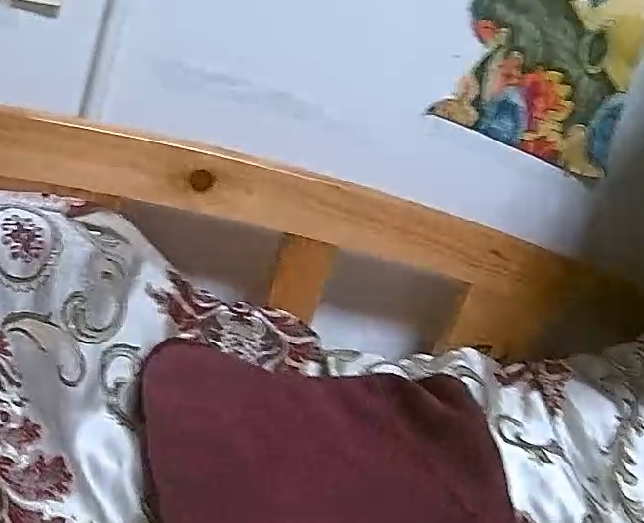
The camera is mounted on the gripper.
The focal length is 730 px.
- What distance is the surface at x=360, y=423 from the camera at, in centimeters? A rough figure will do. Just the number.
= 49
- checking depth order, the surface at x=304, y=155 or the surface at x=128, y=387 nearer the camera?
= surface at x=128, y=387
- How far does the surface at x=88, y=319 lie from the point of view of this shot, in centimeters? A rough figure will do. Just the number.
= 50
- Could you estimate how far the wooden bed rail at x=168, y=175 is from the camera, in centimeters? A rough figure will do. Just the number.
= 58
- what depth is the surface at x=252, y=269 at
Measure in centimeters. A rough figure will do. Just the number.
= 65
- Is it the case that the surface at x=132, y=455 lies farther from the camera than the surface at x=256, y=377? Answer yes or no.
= No
